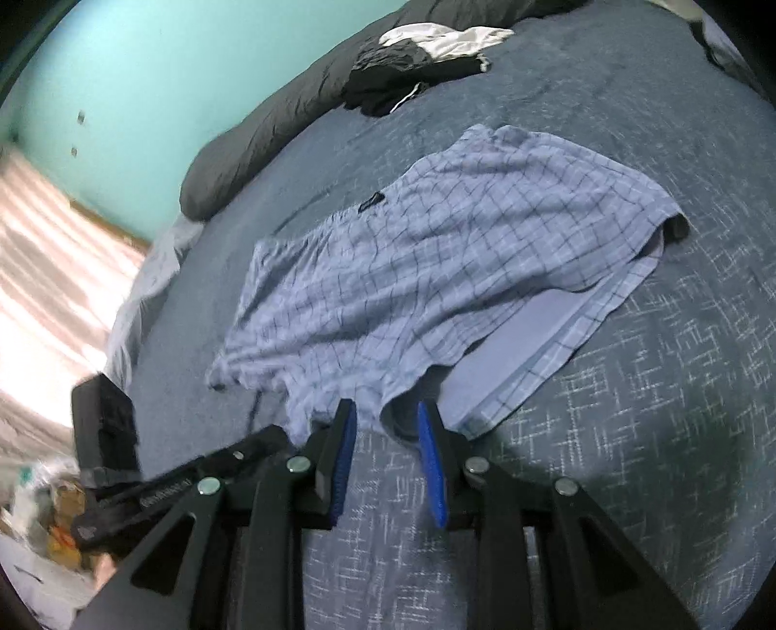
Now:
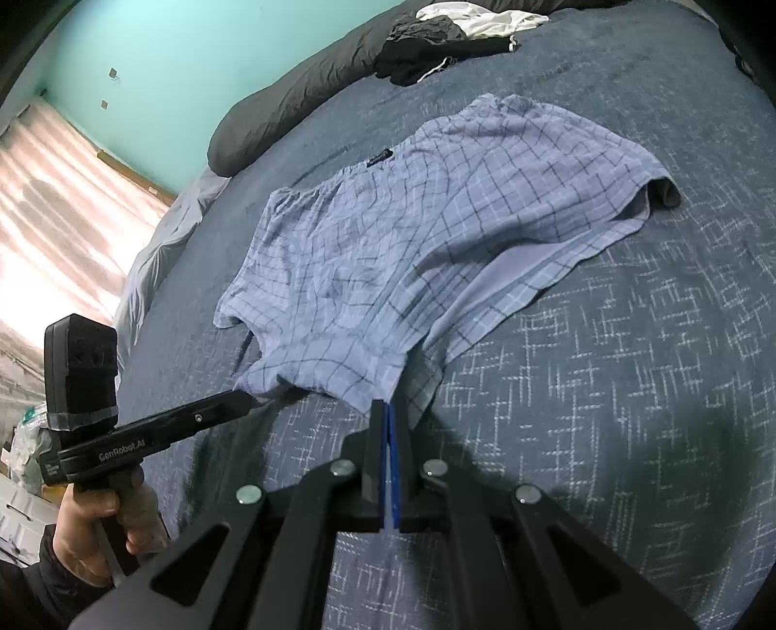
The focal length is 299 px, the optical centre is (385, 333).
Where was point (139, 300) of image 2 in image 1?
[125, 359]
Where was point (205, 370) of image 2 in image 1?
[211, 440]
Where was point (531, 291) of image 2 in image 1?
[566, 350]
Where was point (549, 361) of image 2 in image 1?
[593, 421]
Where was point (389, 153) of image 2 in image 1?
[380, 196]
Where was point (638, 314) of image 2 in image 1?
[667, 361]
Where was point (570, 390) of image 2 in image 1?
[616, 446]
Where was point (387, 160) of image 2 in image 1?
[379, 204]
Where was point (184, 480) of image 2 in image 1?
hidden
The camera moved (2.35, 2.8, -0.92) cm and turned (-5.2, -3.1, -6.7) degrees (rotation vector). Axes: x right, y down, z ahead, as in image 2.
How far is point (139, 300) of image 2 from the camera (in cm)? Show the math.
Same point in image 1: (125, 359)
Lens distortion: too large to triangulate
Depth ≈ 83.6 cm
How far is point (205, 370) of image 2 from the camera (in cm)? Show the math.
Same point in image 1: (211, 440)
Lens distortion: too large to triangulate
Depth ≈ 32.2 cm
